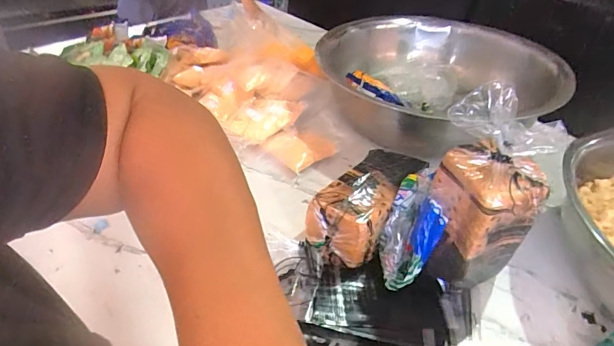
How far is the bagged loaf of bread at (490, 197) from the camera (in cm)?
58.0
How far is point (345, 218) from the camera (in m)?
0.645
